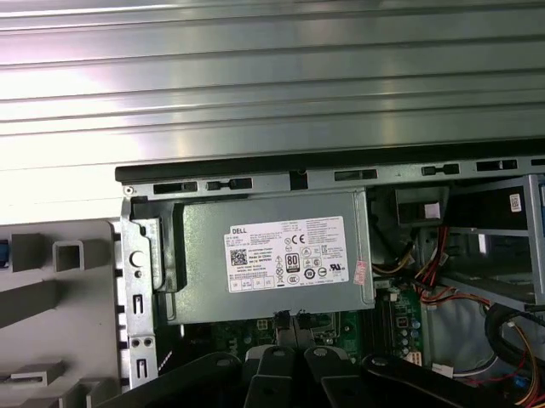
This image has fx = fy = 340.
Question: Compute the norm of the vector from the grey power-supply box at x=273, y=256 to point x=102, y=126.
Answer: 27.7 centimetres or so.

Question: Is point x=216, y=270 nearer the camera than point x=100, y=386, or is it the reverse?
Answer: Point x=216, y=270 is closest.

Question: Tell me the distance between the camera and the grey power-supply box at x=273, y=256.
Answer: Its depth is about 21.6 centimetres.

